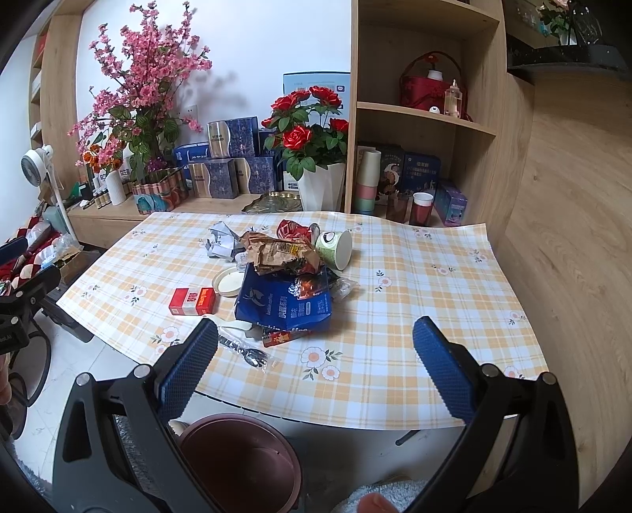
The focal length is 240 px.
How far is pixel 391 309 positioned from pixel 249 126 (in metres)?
0.789

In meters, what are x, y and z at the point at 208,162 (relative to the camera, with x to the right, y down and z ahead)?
(-0.443, -0.373, 0.880)

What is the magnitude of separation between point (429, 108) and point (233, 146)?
0.741 metres

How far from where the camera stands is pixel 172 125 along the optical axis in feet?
2.974

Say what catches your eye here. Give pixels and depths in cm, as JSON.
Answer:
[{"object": "red cigarette pack", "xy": [192, 301], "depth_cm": 41.3}, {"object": "checked tablecloth", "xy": [414, 307], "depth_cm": 43.7}, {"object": "green paper cup", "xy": [335, 248], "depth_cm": 48.8}, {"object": "brown wrapper", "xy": [280, 252], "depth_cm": 38.5}, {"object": "blue bag", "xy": [282, 306], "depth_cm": 37.7}, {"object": "round lid", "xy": [227, 281], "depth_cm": 49.7}]

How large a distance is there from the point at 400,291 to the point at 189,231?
61.7cm

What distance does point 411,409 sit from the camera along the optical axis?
27.6cm

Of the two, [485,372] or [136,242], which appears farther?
[136,242]

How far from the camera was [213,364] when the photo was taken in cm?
33.4

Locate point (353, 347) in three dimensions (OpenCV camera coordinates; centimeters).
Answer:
(6.0, 15.3, 37.2)

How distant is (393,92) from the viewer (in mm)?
729

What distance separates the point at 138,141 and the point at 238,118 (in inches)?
24.00

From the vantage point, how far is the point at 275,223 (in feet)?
2.311

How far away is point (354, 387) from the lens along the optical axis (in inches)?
12.32

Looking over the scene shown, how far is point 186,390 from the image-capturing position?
7.2 centimetres

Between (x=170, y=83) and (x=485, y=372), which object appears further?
(x=170, y=83)

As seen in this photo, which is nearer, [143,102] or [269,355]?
[269,355]

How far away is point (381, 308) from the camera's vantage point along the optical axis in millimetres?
441
